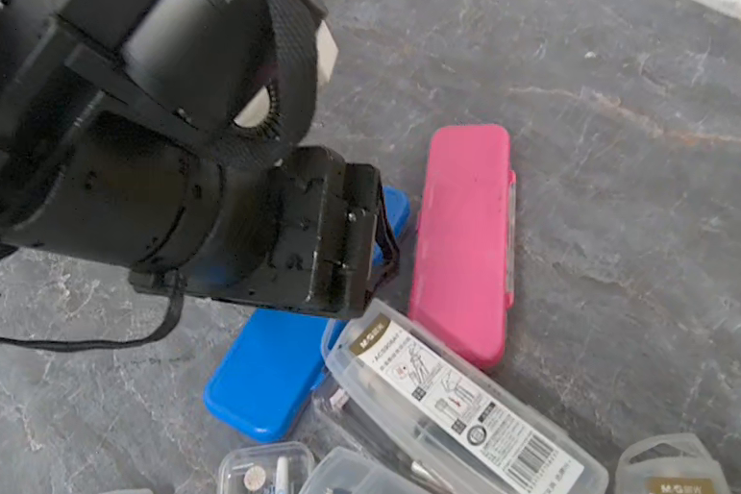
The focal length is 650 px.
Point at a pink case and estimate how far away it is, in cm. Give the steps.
Pixel: (462, 298)
Opposite edges: (416, 239), (511, 249)
Span in the image = √((511 - 416)² + (249 - 239)²) = 96 px
True span ≈ 5.2 cm
Depth = focal length · true span / span in the image = 650 · 5.2 / 96 = 35.2 cm
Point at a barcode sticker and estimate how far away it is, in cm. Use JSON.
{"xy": [494, 434], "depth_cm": 26.8}
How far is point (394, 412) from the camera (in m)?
0.287
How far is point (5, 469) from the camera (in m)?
0.358
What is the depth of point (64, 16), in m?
0.178
